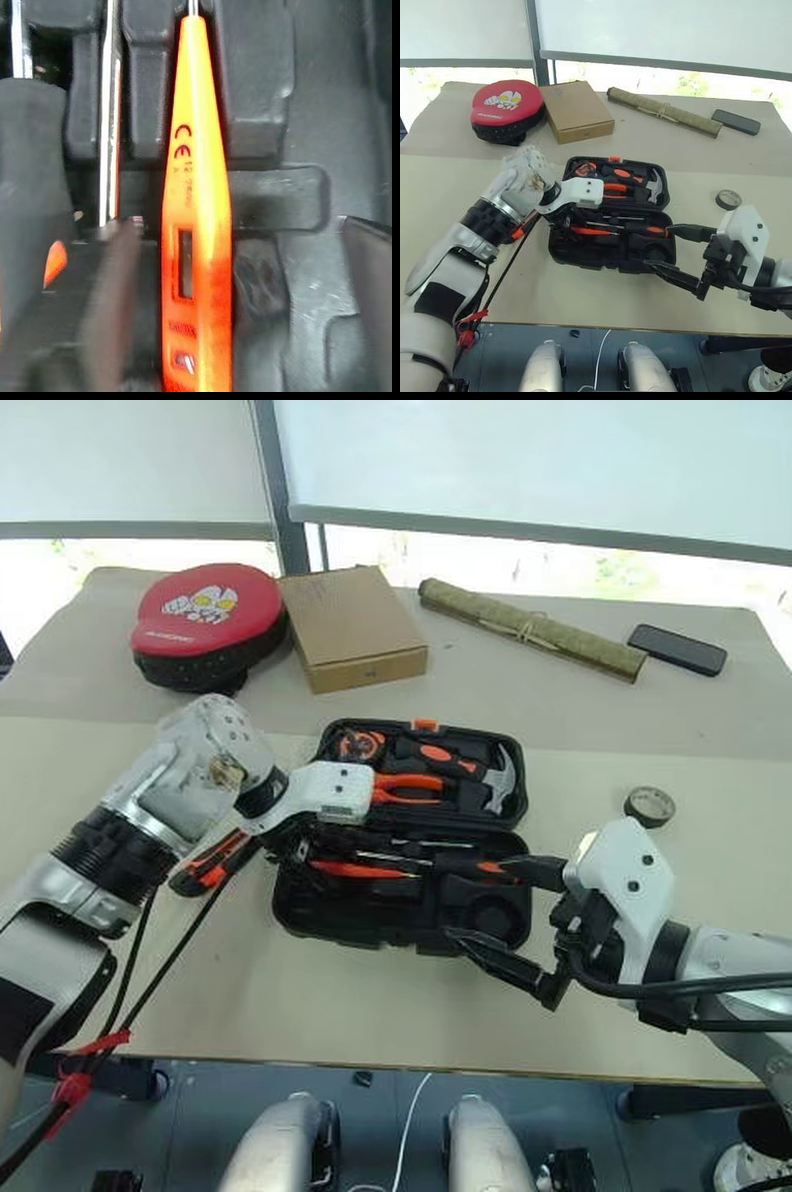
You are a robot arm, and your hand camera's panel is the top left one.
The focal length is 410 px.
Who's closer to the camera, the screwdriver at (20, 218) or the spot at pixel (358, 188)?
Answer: the screwdriver at (20, 218)
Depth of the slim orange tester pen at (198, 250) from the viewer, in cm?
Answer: 9.6 cm
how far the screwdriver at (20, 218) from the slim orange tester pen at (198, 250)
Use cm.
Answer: 4.1 cm
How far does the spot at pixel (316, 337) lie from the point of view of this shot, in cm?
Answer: 11.6 cm
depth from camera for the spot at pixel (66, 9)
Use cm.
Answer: 10.0 cm
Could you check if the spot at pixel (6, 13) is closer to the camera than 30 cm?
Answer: yes
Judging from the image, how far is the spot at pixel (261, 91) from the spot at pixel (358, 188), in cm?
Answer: 4.3 cm
